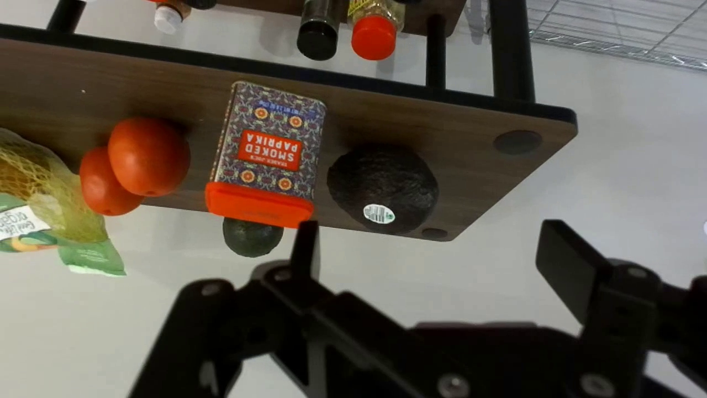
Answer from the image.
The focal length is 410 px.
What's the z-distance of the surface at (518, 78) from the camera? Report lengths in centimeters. 30.2 cm
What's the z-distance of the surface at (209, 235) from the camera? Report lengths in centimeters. 65.9 cm
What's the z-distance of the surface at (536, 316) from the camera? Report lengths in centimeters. 68.8 cm
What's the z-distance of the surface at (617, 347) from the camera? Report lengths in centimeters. 8.0 cm
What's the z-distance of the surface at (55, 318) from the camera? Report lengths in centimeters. 59.7 cm
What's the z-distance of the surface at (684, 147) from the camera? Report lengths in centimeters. 83.9 cm
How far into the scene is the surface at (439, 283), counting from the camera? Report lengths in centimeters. 68.4 cm
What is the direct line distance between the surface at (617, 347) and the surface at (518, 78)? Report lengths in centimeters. 26.2 cm
